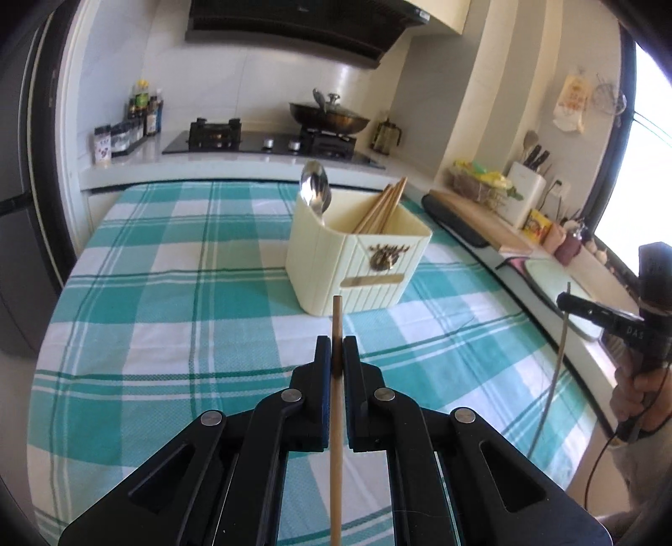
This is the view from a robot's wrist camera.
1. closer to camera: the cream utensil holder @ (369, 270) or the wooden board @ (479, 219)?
I'd say the cream utensil holder.
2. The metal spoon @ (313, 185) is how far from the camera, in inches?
I'd estimate 12.4 inches.
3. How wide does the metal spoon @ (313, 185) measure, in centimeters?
3.8 centimeters
